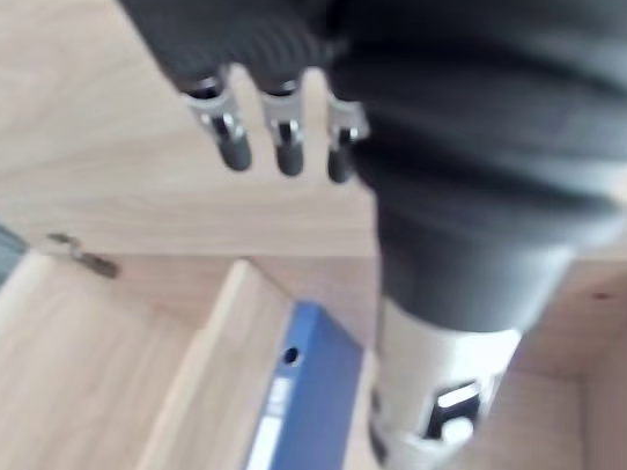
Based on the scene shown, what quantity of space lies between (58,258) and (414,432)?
57.8 centimetres

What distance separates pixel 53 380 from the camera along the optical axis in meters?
0.516

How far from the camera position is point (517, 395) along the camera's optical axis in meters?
0.476

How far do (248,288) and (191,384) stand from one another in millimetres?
106

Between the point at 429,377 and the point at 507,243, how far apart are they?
6.4cm

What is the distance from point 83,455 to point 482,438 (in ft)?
1.942

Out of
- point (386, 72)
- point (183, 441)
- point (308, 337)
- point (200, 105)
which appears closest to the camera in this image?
point (386, 72)

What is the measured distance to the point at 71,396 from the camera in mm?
532

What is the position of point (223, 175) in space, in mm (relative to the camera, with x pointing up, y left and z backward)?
(47, 70, -281)

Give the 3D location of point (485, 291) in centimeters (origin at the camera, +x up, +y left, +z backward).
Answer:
(-1.2, -3.8, -7.4)

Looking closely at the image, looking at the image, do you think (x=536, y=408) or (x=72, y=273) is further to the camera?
(x=72, y=273)

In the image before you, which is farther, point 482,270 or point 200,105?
point 200,105

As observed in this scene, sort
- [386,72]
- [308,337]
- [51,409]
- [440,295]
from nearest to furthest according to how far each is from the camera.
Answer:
[386,72]
[440,295]
[308,337]
[51,409]

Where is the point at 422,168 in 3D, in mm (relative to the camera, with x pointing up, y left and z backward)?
(12, -19, -61)

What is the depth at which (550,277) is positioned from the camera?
73 millimetres

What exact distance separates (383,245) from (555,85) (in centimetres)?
4.9

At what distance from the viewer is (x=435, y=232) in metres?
0.067

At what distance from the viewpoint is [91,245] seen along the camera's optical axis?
468mm

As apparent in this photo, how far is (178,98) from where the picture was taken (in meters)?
0.235

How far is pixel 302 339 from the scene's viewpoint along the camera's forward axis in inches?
17.02

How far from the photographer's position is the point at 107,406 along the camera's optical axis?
0.572 m

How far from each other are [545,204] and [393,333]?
2.41 inches

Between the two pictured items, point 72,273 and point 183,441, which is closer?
point 183,441
